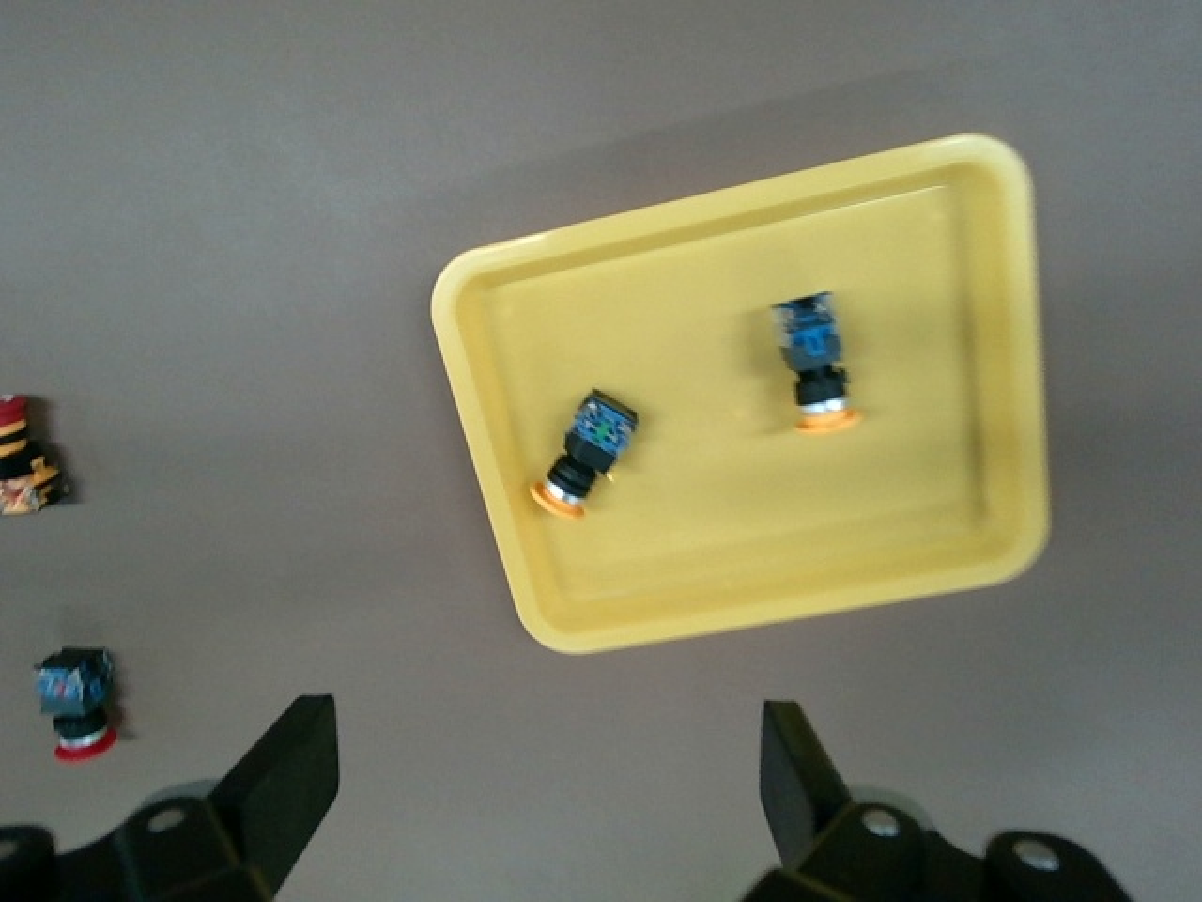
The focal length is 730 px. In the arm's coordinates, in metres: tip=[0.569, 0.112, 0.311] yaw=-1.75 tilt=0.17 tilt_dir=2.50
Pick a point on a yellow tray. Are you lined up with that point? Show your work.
Yellow tray: at (733, 521)
Spot straight below the gripper: (619, 428)
Offset right in the picture: about 0.073 m
Offset up in the picture: about -0.069 m
Picture right, in the arm's axes = (cos(yaw), sin(yaw)) = (cos(-1.75), sin(-1.75)) = (-0.178, -0.984)
Picture up, in the arm's axes = (-sin(yaw), cos(yaw)) = (0.984, -0.178)
Move = offset right * picture right + offset up * picture up = 0.073 * (-0.178, -0.984) + (-0.069) * (0.984, -0.178) = (-0.081, -0.060) m
Goal = tip + move = (0.569, 0.112) + (-0.081, -0.060) = (0.488, 0.052) m
Distance to move = sqrt((-0.081)^2 + (-0.060)^2) = 0.101 m
Lined up (within 0.02 m)? 0.101 >= 0.02, so no
